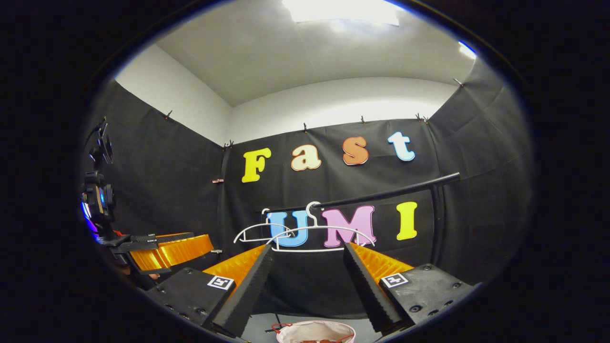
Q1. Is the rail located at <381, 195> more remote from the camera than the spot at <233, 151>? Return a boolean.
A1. false

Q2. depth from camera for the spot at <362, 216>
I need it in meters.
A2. The spot at <362, 216> sits about 0.896 m away.

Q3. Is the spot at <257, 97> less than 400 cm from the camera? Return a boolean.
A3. true

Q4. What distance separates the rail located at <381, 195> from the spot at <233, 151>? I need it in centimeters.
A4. 142.5 cm or so.

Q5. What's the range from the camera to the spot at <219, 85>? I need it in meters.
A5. Looks like 1.785 m.

